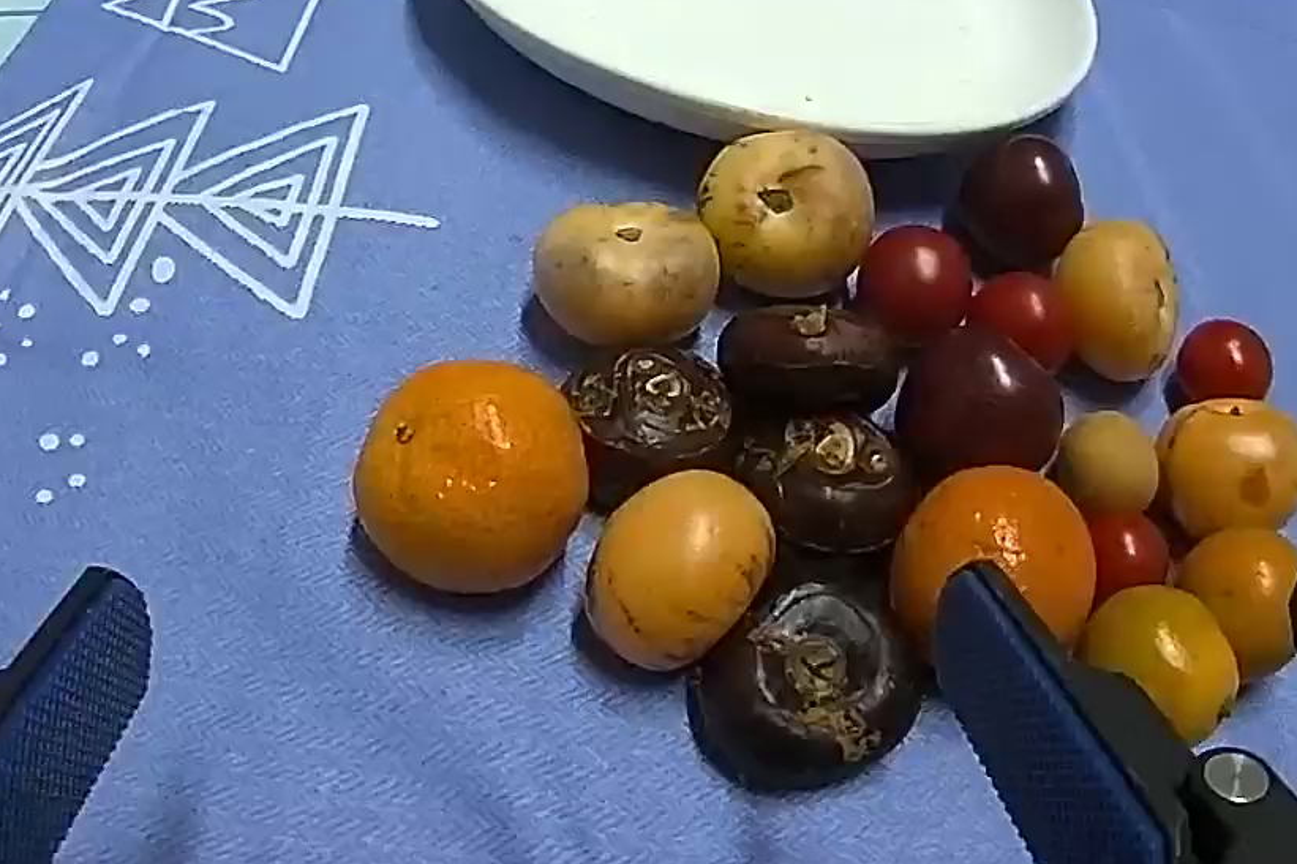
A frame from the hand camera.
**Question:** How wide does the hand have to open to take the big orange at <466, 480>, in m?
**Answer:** Just about 0.045 meters.

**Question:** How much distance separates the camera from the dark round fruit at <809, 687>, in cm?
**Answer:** The depth is 16.7 centimeters.

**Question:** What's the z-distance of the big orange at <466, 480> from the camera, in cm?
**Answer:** It's about 17.7 centimeters away.

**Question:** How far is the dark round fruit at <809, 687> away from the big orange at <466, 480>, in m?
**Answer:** They're about 0.076 meters apart.

